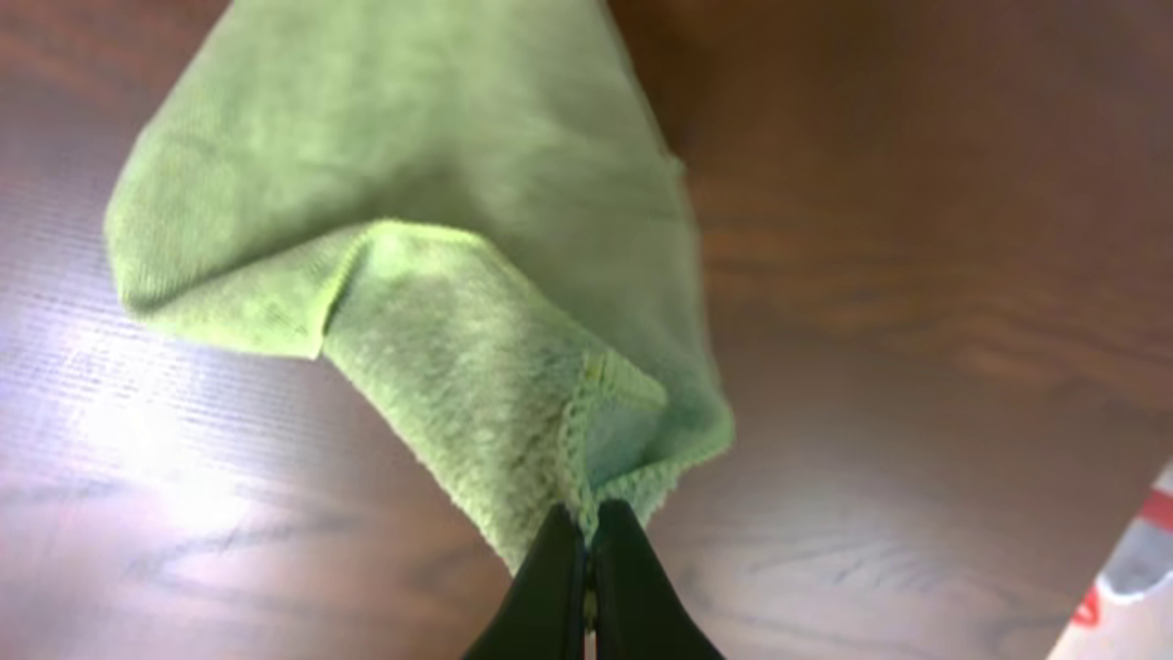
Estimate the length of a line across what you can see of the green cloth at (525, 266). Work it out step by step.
Actual span ≈ 30.6 cm
Edges: (201, 50), (721, 396)
Span in the image = √((721 − 201)² + (396 − 50)²) = 625 px
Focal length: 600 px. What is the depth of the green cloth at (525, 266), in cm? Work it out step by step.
Distance from the camera = focal length × actual span / span in the image = 600 × 30.6 / 625 = 29.4 cm
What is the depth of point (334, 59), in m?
0.256
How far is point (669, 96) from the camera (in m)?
0.295
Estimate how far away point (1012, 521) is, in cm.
46.3
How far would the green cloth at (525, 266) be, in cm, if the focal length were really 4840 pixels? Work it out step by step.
Distance from the camera = focal length × actual span / span in the image = 4840 × 30.6 / 625 = 237.0 cm
